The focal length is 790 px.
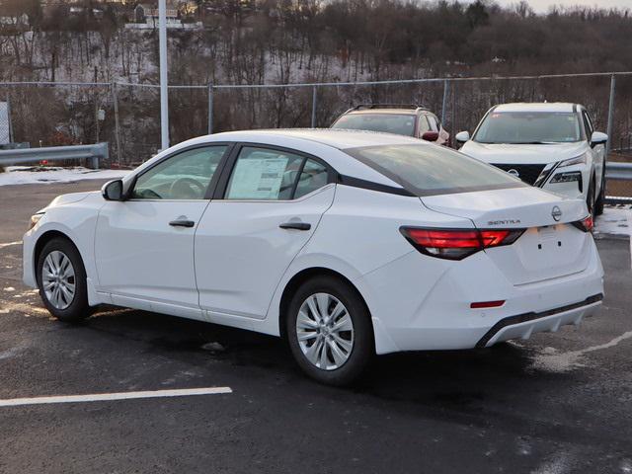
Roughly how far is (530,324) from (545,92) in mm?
19946

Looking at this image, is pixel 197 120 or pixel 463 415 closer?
pixel 463 415

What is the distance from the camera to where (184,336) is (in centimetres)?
596

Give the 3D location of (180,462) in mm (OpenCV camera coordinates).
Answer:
(-638, 1061, 3691)

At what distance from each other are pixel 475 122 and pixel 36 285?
15.6 m

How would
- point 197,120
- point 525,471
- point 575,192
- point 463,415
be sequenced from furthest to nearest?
point 197,120
point 575,192
point 463,415
point 525,471

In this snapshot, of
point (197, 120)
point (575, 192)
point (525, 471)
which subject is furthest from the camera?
point (197, 120)

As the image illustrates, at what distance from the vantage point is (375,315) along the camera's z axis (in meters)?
4.45

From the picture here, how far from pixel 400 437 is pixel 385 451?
0.19 meters

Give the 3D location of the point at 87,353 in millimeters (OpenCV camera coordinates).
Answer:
(-1602, 813, 5504)

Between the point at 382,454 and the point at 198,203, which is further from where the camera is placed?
the point at 198,203

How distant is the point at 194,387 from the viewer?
15.6 feet

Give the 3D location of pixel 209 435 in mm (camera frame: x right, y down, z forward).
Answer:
(-542, 1016, 4008)

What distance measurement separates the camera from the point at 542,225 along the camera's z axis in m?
4.56

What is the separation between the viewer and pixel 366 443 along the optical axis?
389 centimetres

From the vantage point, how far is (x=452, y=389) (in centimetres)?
473

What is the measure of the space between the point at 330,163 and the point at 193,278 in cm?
128

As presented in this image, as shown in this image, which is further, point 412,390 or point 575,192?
point 575,192

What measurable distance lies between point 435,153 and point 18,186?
14149mm

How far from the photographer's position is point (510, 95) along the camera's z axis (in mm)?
24453

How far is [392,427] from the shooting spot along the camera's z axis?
4113 millimetres

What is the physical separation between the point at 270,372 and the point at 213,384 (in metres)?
0.42

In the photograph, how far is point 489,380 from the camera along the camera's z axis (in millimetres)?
4902
